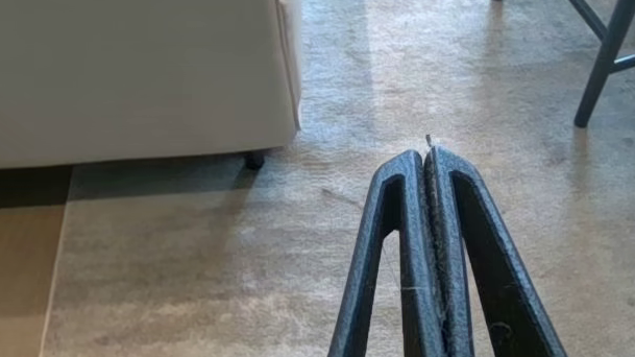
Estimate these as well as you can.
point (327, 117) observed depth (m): 1.29
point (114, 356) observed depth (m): 1.07
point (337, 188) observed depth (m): 1.20
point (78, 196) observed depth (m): 1.24
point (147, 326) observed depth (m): 1.09
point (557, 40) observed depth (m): 1.35
